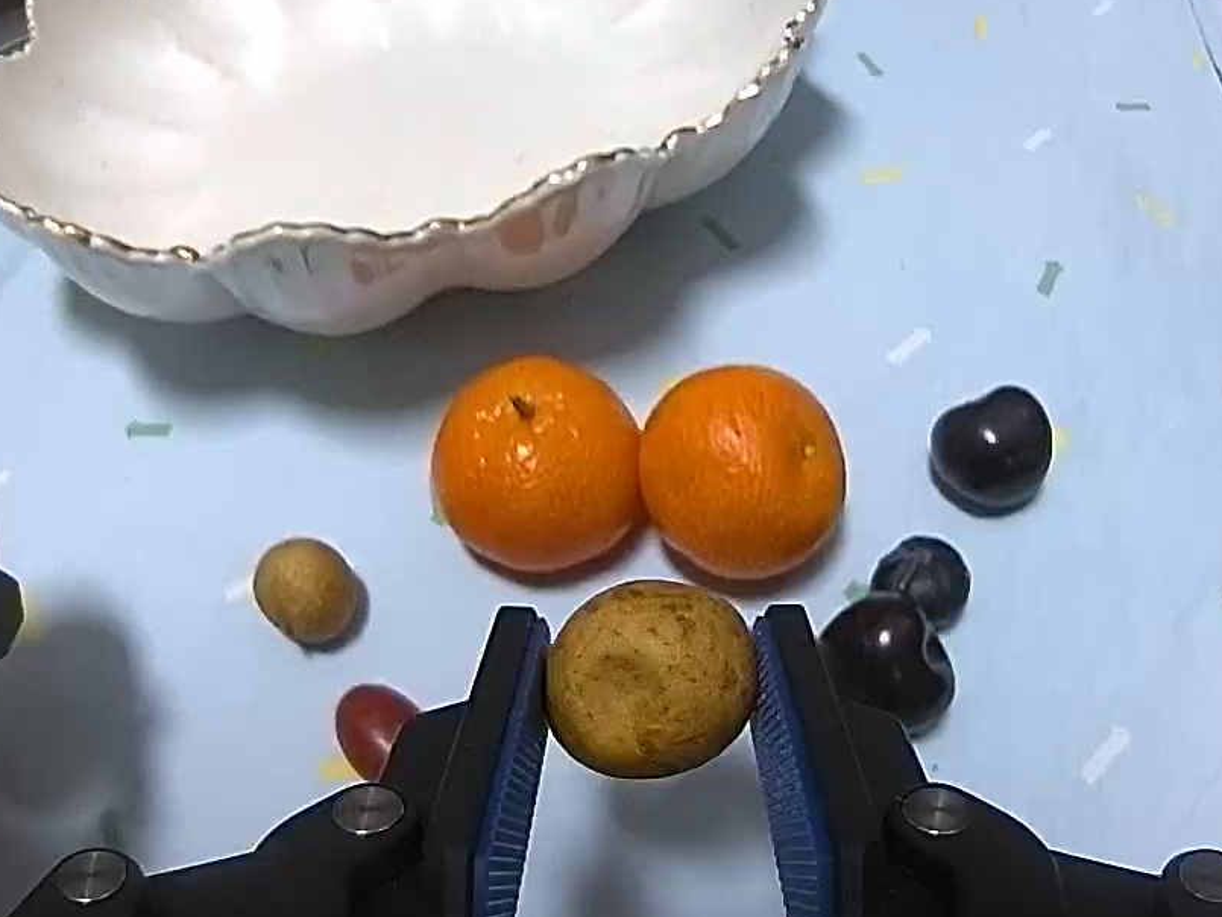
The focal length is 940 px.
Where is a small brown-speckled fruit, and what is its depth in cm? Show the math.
Pixel: (650, 679)
Edge pixels: (651, 580), (651, 778)
Apparent span = 778 − 580 = 198 px
Actual span ≈ 2.3 cm
Distance from the camera = focal length × actual span / apparent span = 940 × 2.3 / 198 = 10.9 cm
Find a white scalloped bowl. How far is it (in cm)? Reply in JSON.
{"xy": [269, 246], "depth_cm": 17.3}
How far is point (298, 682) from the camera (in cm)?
18.5
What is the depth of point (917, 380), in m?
0.23
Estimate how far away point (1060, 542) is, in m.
0.20
